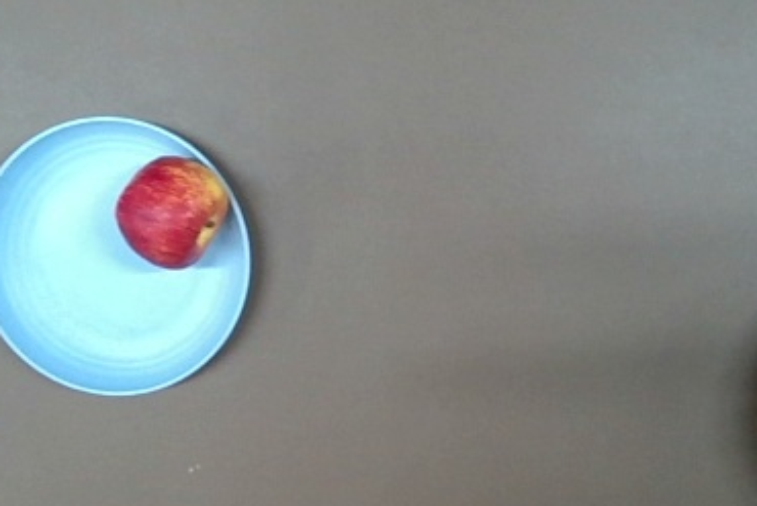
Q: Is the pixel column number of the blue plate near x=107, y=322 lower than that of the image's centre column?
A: Yes
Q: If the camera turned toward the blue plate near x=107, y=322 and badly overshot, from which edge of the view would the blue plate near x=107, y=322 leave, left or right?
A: Right
